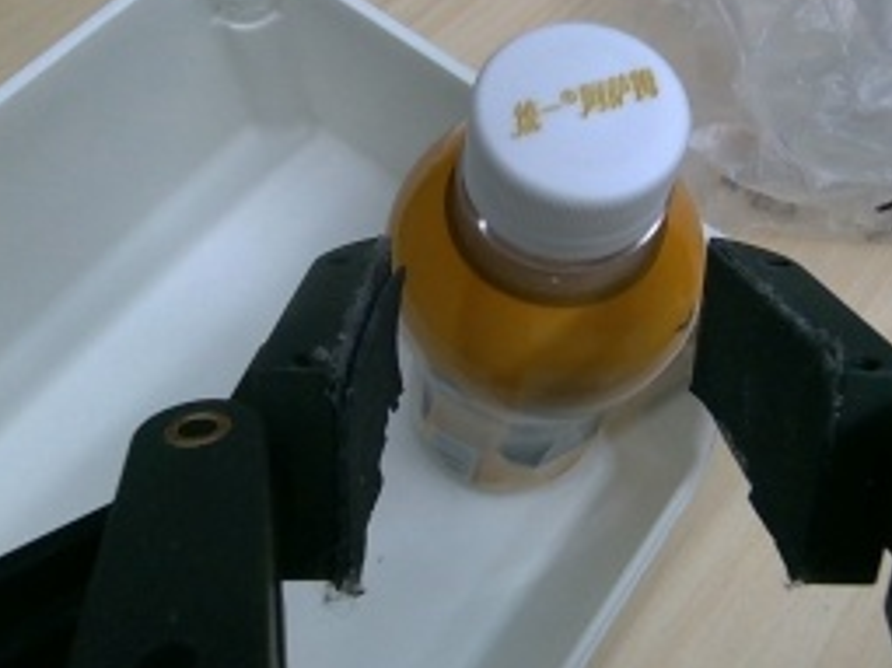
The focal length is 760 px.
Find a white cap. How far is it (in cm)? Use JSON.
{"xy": [578, 124], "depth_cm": 9.6}
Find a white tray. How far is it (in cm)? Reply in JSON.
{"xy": [43, 288], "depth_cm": 24.9}
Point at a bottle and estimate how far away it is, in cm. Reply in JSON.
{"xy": [547, 236], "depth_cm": 10.1}
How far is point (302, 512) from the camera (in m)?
0.074
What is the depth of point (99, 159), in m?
0.238
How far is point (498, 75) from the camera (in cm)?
9.9
